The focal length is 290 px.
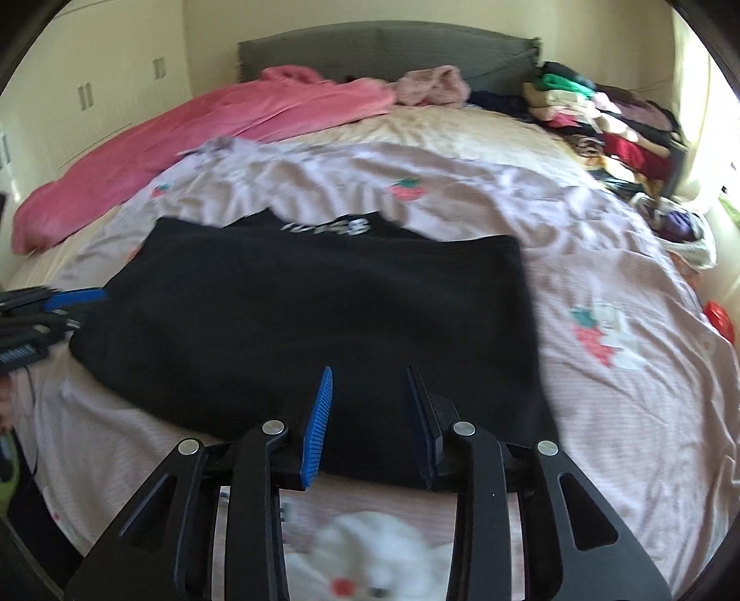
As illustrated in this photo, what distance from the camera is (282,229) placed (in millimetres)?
296

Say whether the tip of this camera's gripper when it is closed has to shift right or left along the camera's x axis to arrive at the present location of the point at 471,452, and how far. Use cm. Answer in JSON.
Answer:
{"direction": "right", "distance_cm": 2.6}

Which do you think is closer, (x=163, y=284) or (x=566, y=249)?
(x=163, y=284)

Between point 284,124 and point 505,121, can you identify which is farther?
point 505,121

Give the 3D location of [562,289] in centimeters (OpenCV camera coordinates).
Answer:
(19.5, -1.4, 23.7)

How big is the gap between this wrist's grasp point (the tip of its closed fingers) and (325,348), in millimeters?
57

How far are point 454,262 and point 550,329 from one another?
0.105 metres

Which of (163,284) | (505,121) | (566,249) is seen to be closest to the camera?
(163,284)

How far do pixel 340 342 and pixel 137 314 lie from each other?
0.634ft

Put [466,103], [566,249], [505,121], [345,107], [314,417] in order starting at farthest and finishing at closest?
[466,103] → [505,121] → [345,107] → [566,249] → [314,417]

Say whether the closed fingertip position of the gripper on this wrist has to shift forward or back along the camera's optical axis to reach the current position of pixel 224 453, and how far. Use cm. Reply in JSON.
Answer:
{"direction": "back", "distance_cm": 6.2}

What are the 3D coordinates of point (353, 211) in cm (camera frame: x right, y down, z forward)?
(-1.9, -11.7, 34.5)

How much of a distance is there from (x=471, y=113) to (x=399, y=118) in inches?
19.17

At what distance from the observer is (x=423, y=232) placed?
303mm

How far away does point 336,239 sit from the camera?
27.7 cm

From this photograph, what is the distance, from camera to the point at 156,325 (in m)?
0.188

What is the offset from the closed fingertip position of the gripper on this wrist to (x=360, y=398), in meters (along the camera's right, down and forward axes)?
(-0.005, 0.017, 0.025)

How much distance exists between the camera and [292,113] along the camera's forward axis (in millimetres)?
724

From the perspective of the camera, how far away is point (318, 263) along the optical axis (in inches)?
9.34

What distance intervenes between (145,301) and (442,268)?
27.5cm

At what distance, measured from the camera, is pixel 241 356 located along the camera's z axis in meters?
0.175

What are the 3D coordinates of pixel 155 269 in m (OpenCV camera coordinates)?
(-0.221, -0.036, 0.233)

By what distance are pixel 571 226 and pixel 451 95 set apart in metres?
1.339

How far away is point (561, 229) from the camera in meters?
0.300

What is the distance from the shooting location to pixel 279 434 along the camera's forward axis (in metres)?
0.071

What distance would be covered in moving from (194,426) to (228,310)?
92 millimetres

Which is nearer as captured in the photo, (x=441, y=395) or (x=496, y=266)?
(x=441, y=395)
